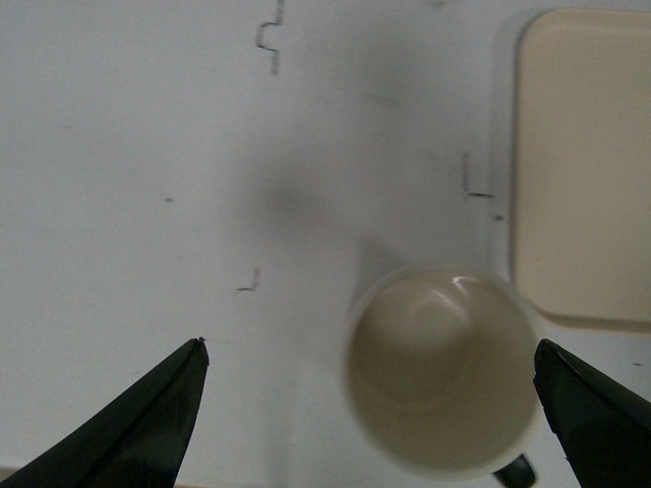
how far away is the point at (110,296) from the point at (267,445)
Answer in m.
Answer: It comes to 0.139 m.
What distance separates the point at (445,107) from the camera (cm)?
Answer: That's 28.0 cm.
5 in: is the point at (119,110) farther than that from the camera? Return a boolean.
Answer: True
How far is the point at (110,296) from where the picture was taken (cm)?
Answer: The camera is 26.2 cm from the point at (110,296).
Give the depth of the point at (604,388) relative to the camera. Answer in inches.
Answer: About 3.1 in from the camera.
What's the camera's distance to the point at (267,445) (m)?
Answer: Roughly 0.249 m.
